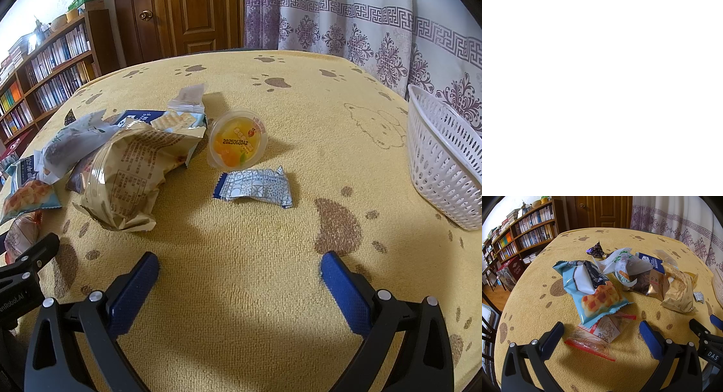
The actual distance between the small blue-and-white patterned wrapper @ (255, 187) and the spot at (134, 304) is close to 0.096 m.
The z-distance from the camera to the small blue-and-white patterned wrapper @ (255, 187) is 0.124 m.
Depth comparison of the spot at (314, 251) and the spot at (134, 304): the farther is the spot at (314, 251).
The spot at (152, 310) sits 0.091 m from the camera.
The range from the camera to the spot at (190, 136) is 0.131 m.
